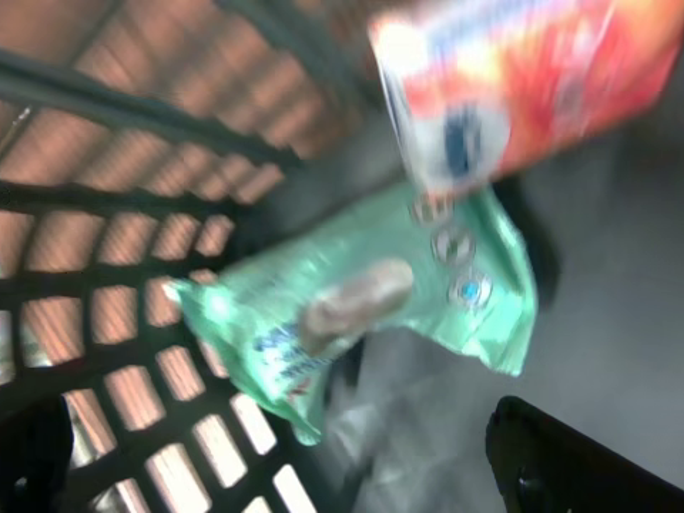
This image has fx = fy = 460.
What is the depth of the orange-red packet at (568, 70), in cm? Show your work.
Physical size ≈ 7.5 cm
Endpoints: (390, 114), (682, 43)
Size in the image = √((682 - 390)² + (114 - 43)²) = 301 px
Distance = focal length × physical size / size in the image = 460 × 7.5 / 301 = 11.5 cm
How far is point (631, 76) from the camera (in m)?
0.120
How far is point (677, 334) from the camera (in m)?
0.150
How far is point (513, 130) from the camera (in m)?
0.125
